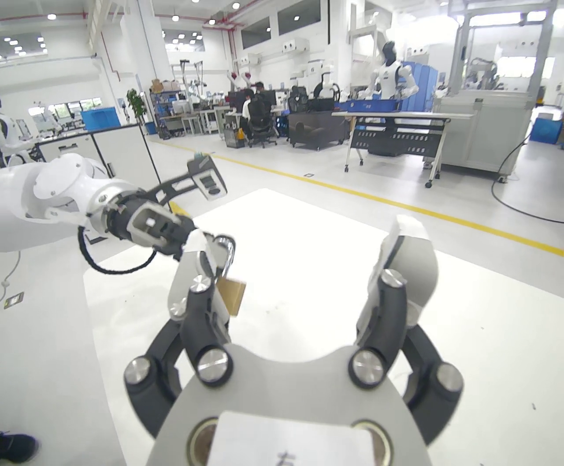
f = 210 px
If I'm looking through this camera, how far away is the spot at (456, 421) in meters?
0.21
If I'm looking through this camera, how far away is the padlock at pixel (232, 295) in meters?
0.24
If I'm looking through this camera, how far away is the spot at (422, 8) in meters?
4.38
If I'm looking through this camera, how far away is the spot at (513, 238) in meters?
1.40
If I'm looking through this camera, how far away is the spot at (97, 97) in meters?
5.21
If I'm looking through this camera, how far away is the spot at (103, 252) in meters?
1.79
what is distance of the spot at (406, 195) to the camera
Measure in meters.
2.13
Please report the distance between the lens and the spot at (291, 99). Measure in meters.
4.46
